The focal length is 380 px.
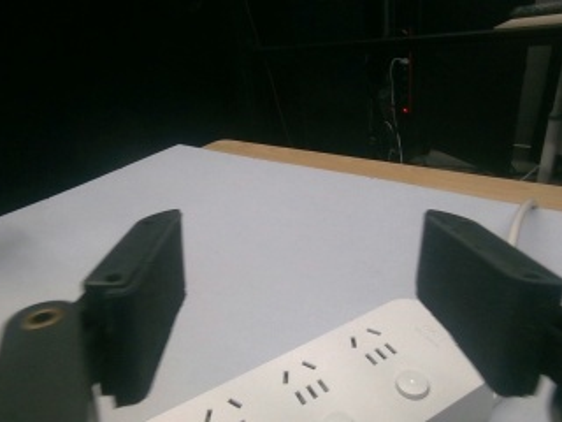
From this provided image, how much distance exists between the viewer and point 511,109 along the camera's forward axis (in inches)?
65.35

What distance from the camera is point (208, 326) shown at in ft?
0.913

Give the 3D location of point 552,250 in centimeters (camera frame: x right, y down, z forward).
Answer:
(21.5, 3.1, 31.4)

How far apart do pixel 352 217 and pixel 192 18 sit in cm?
109.8

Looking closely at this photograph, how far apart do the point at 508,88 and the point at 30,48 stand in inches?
67.78

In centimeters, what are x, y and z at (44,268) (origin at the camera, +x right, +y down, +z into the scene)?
(-24.0, 5.8, 37.3)

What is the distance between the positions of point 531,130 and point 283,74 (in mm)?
1233

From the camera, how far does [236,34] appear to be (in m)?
1.405

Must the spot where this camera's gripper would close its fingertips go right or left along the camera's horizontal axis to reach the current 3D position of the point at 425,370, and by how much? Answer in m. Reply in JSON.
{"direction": "right", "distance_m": 0.069}

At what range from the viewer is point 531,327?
7.0 cm

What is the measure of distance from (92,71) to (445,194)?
0.863 metres

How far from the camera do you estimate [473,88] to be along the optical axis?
174.0 centimetres

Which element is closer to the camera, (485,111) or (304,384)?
(304,384)

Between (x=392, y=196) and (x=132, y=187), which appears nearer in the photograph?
(x=392, y=196)

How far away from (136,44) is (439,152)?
5.094 feet

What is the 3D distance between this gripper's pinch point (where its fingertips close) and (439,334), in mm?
143

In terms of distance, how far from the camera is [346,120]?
65.78 inches

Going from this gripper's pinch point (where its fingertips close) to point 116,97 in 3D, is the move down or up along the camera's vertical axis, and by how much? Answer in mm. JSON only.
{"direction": "up", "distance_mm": 303}

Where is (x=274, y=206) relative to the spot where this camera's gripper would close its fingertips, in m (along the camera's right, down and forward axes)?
(-0.010, -0.012, 0.331)

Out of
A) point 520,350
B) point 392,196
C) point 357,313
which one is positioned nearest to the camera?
point 520,350

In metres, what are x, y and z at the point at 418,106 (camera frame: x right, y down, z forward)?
(0.696, -0.530, 1.972)

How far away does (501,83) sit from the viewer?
1651 millimetres

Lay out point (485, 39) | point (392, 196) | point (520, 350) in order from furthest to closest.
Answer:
1. point (485, 39)
2. point (392, 196)
3. point (520, 350)

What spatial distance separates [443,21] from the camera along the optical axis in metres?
1.781

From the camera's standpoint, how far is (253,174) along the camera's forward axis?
1.772 ft

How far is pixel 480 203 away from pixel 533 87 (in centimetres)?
178.0
